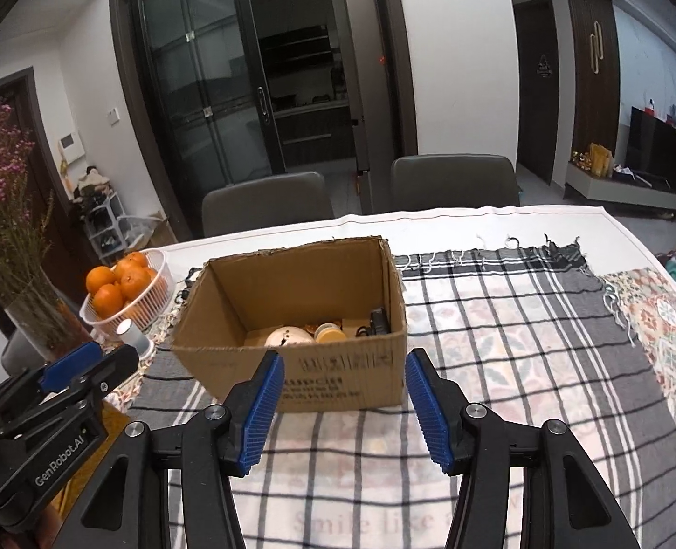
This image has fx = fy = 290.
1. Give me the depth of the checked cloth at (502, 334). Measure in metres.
0.367
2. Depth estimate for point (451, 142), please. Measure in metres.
1.300
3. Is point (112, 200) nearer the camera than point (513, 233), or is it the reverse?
point (513, 233)
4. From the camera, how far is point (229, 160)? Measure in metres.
1.531
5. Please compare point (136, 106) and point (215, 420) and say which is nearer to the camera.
point (215, 420)
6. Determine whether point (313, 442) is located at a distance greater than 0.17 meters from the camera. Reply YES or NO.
YES
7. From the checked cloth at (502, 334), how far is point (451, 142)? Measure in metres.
1.262
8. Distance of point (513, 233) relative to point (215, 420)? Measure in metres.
0.664
